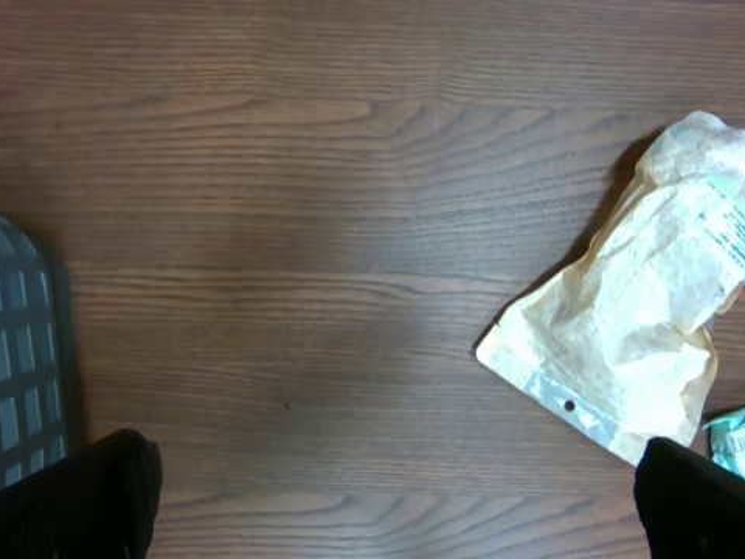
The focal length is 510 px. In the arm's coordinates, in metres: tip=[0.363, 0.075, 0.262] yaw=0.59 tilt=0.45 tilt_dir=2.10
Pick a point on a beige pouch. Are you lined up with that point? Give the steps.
Beige pouch: at (599, 343)
Spot straight below the gripper: (379, 325)
Error right in the picture ≈ 0.144 m
Error up in the picture ≈ -0.007 m
Picture right, in the arm's axes = (cos(yaw), sin(yaw)) = (cos(0.59), sin(0.59)) = (0.831, 0.556)
Picture up, in the arm's axes = (-sin(yaw), cos(yaw)) = (-0.556, 0.831)
Move = error right * picture right + error up * picture up = 0.144 * (0.831, 0.556) + (-0.007) * (-0.556, 0.831) = (0.124, 0.074) m
New position = tip + move = (0.363, 0.075) + (0.124, 0.074) = (0.487, 0.149) m
Distance to move = sqrt(0.124^2 + 0.074^2) = 0.144 m
Lined up (within 0.02 m)? 0.144 >= 0.02, so no
